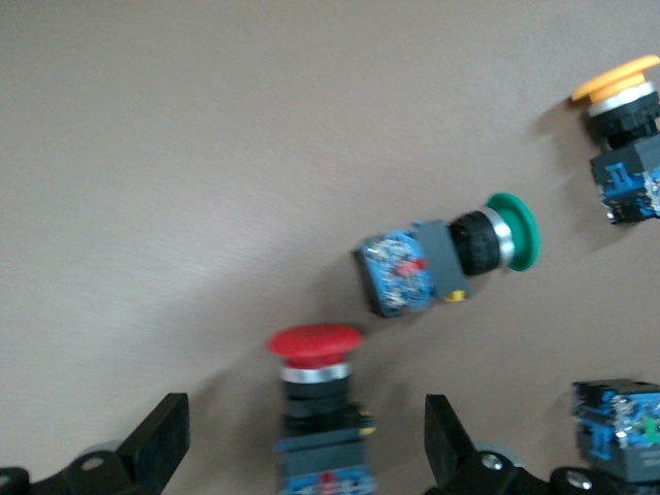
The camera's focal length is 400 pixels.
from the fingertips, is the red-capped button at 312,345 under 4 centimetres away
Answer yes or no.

yes

